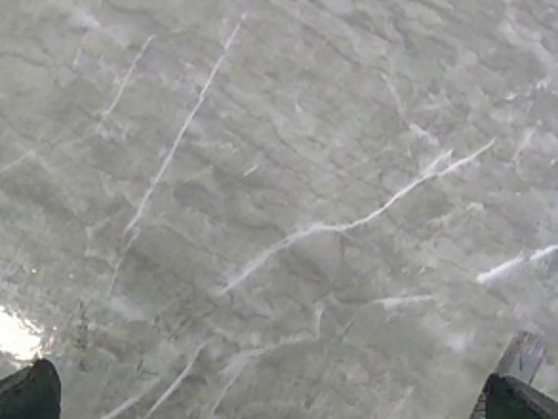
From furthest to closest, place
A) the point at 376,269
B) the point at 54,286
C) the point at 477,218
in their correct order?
the point at 477,218 → the point at 376,269 → the point at 54,286

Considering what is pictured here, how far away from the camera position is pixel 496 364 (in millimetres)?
271

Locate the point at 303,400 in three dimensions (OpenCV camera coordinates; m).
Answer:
(0.008, 0.062, 0.236)

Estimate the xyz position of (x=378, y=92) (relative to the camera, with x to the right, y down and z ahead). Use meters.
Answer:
(0.036, -0.042, 0.279)

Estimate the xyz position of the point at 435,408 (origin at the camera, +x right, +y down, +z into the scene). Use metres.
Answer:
(0.055, 0.070, 0.256)

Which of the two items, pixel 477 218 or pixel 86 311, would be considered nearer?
pixel 86 311

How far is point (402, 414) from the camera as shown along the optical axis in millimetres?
250

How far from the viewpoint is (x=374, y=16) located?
0.287 metres

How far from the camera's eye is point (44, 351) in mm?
208

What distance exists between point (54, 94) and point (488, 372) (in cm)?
17.7

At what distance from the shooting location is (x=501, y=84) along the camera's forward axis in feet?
1.004

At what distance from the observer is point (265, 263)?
0.243 meters

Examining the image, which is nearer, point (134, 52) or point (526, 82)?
point (134, 52)

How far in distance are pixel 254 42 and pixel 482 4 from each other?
10.7 cm

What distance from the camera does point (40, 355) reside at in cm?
20.7

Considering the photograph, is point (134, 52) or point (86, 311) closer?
point (86, 311)

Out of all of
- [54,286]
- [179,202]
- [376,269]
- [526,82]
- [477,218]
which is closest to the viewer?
[54,286]

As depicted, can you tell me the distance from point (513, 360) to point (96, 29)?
187 mm

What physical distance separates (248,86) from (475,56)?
10.2 cm

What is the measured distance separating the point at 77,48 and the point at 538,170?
0.183 metres

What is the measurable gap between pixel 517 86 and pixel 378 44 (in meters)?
0.066

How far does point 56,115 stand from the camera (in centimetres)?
22.7

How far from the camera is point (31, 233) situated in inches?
8.48
